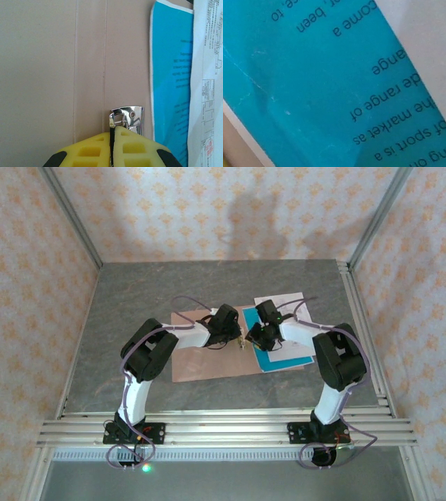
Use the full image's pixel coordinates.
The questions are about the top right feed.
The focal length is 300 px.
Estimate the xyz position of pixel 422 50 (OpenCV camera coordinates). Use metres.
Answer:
(0.019, -0.007, 0.070)

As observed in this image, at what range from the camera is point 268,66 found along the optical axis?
0.267 feet

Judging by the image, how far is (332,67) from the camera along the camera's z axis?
7.6cm

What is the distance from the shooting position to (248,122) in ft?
0.297

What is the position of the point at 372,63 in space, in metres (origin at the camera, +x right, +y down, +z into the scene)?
(0.009, -0.005, 0.073)

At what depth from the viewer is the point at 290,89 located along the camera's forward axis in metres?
0.082

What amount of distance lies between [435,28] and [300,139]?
1.78 inches

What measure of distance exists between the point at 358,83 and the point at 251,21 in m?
0.033

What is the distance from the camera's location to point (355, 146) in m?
0.081

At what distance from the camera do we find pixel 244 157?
0.317ft

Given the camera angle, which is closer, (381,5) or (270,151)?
(381,5)

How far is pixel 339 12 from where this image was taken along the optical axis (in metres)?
0.072

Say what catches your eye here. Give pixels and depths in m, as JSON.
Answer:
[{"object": "teal-blue paper sheet", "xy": [298, 37], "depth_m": 0.076}]

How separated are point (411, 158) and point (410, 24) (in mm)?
33

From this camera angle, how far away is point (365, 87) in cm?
7.6
